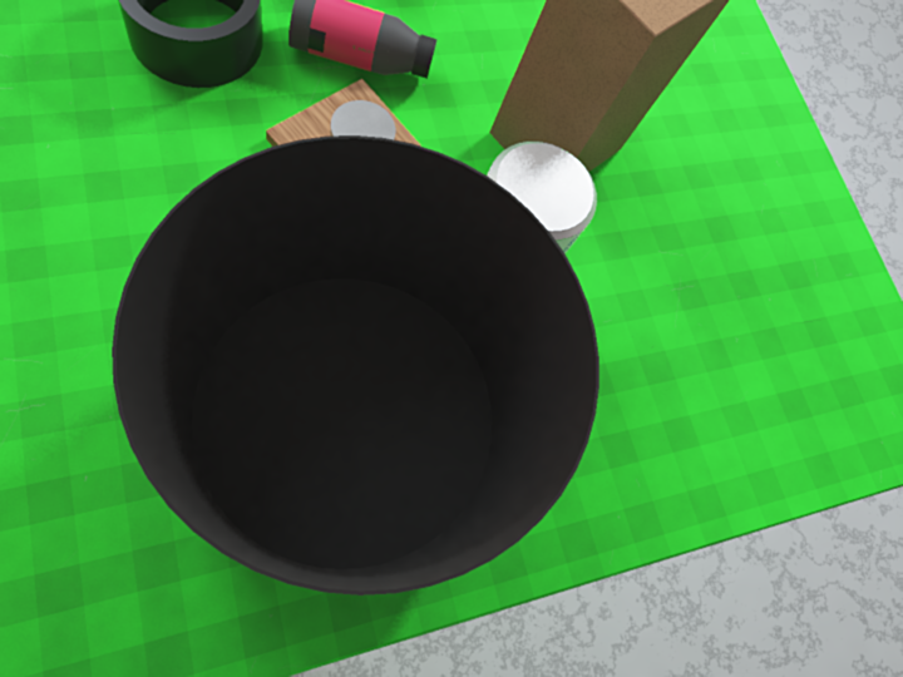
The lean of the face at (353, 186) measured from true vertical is 6°.
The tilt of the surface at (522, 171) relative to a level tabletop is 0°.
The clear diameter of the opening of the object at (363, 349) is 22.0 centimetres.
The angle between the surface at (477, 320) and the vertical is 7°.
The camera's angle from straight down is 24°.
